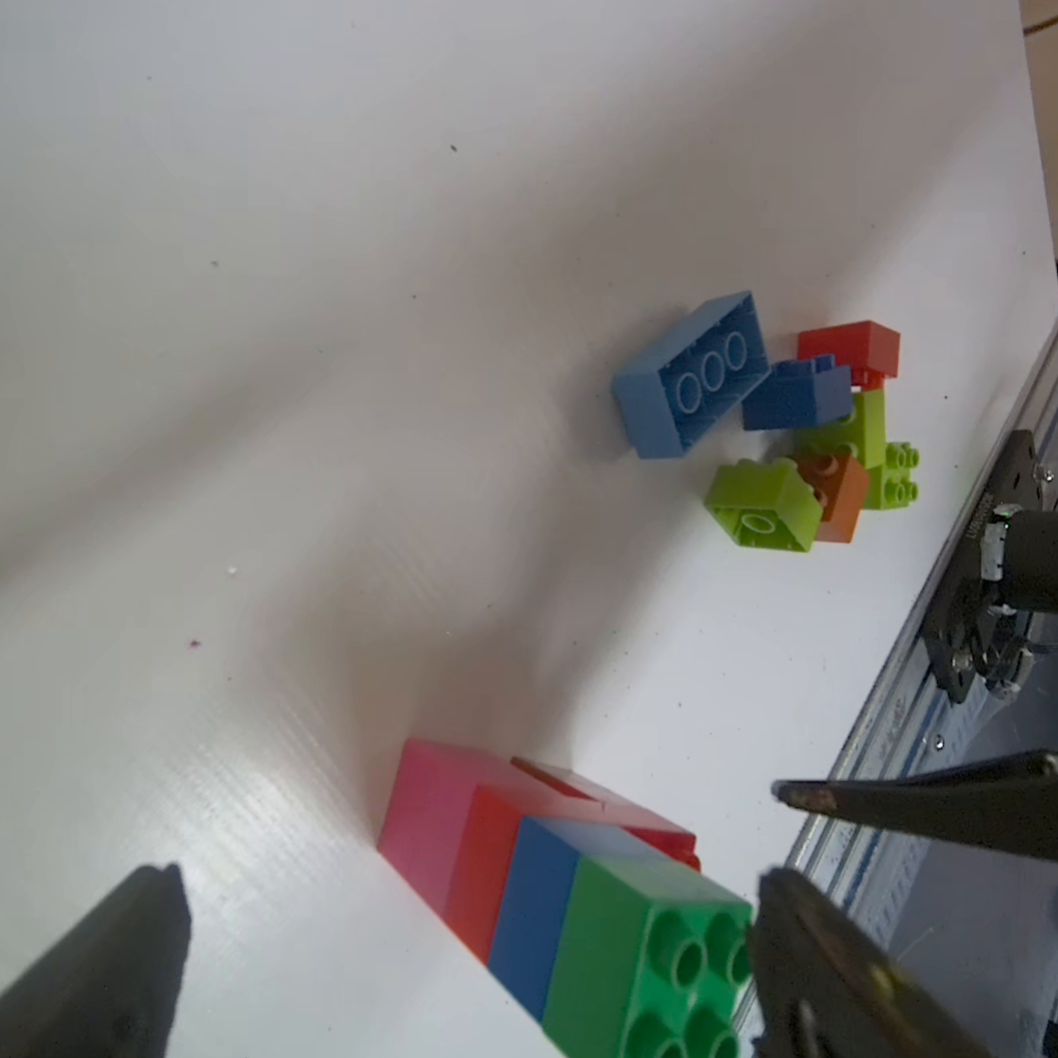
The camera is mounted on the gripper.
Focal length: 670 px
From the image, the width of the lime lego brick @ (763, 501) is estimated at 0.044 metres.
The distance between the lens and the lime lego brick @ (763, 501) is 0.258 metres.
